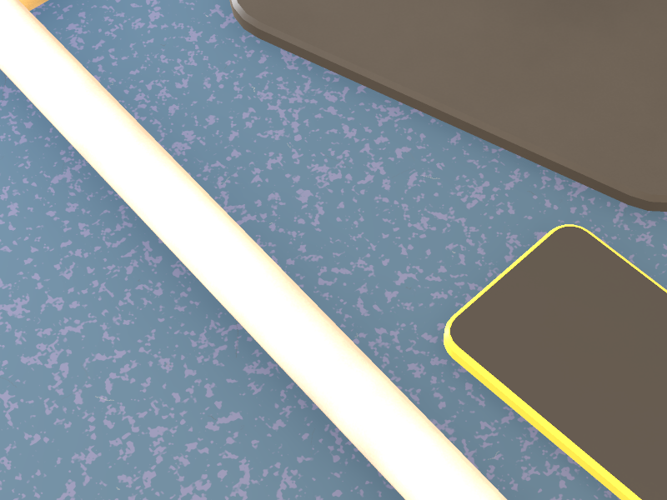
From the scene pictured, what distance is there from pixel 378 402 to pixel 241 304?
0.214 ft

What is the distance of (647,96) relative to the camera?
2.200 ft

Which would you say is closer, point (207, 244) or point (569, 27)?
point (207, 244)

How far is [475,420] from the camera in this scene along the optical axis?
1.967 ft

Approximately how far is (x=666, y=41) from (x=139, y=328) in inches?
9.71

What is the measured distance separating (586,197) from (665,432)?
109 mm

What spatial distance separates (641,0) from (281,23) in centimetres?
15.1

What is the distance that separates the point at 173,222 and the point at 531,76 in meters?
0.16

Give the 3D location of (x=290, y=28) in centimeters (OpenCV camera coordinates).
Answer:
(-1.8, -9.1, 69.1)

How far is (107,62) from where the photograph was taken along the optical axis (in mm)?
695

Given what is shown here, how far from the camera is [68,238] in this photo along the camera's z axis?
2.115 feet

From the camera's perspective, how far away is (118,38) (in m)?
0.70

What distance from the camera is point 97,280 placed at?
24.95 inches

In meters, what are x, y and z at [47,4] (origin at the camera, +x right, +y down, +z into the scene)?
(-0.122, -0.104, 0.713)

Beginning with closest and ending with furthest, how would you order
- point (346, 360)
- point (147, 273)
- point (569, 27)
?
point (346, 360) < point (147, 273) < point (569, 27)

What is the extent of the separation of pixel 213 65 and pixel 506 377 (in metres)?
0.19

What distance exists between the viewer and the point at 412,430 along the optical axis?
56.9 centimetres

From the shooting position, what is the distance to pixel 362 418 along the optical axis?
57.4 cm

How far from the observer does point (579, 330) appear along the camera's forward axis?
2.005ft

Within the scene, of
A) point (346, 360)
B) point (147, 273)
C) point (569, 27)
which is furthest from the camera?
point (569, 27)

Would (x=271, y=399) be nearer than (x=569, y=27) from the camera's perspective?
Yes

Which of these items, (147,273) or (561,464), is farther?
(147,273)

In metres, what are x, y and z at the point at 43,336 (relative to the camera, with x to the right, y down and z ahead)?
(-0.107, 0.032, 0.620)
